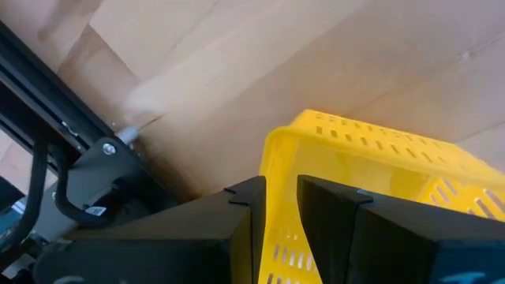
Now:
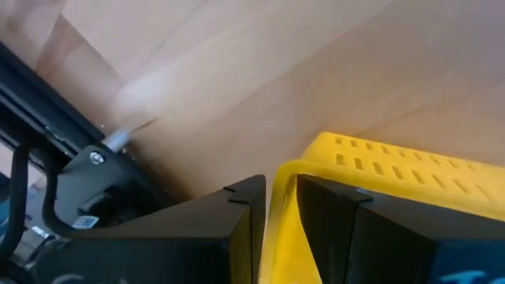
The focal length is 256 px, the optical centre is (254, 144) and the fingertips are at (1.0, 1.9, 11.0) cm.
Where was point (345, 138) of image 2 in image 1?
[324, 115]
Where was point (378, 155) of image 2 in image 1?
[351, 127]
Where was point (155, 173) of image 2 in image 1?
[159, 167]
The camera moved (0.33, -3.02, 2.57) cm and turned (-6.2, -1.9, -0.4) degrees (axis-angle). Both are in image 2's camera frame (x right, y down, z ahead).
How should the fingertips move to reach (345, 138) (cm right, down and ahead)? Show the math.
Match in image 1: (324, 115)
Lens distortion: small
With the camera's turn undone = (324, 115) rotated by (6.2, 1.9, 0.4) degrees = (335, 87)
Parallax in y = 87 - 138 = -51 px
Pixels from centre = 87 - 144 = -57 px
Depth = (focal length * move down - pixels from centre * move ahead) / parallax = (256 * (-3.02) - (-57) * 2.57) / (-51) = (-773.12 - (-146.49)) / (-51) = -626.63 / (-51) = 12.3 cm
Right of the camera = (x - centre x) * depth / focal length = (345 - 254) * 12.3 / 256 = 4.4 cm
Down from the camera = (y - centre y) * depth / focal length = (138 - 144) * 12.3 / 256 = -0.3 cm
From the fingertips = (right, down, depth) - fingertips = (4.4, -0.3, 12.3) - (1.0, 1.9, 11.0) = (3.4, -2.2, 1.3) cm
Between the fingers? no
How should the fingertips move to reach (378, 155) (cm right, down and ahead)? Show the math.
Match in image 1: (351, 127)
Lens distortion: small
With the camera's turn undone = (351, 127) rotated by (6.2, 1.9, 0.4) degrees = (362, 99)
Parallax in y = 99 - 155 = -56 px
Pixels from centre = 99 - 144 = -45 px
Depth = (focal length * move down - pixels from centre * move ahead) / parallax = (256 * (-3.02) - (-45) * 2.57) / (-56) = (-773.12 - (-115.65)) / (-56) = -657.47 / (-56) = 11.7 cm
Right of the camera = (x - centre x) * depth / focal length = (378 - 254) * 11.7 / 256 = 5.7 cm
Down from the camera = (y - centre y) * depth / focal length = (155 - 144) * 11.7 / 256 = 0.5 cm
From the fingertips = (right, down, depth) - fingertips = (5.7, 0.5, 11.7) - (1.0, 1.9, 11.0) = (4.7, -1.4, 0.7) cm
Between the fingers? maybe
